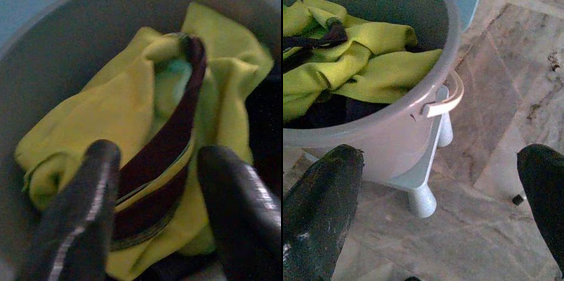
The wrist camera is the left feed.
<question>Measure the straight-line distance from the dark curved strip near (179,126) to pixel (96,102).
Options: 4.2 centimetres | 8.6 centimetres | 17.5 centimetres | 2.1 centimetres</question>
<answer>8.6 centimetres</answer>
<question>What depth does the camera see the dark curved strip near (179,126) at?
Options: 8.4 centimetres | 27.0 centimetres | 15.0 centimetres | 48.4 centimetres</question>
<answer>15.0 centimetres</answer>
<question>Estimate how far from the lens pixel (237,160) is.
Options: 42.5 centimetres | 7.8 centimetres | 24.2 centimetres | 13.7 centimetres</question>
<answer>7.8 centimetres</answer>
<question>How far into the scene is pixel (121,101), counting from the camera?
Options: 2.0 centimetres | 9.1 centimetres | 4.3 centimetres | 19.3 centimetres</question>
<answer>19.3 centimetres</answer>
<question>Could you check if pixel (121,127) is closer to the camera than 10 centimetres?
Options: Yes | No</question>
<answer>No</answer>
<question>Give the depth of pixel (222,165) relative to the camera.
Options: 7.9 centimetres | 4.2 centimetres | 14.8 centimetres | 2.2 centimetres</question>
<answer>7.9 centimetres</answer>
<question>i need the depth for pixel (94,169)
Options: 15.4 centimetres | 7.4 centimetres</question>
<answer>7.4 centimetres</answer>
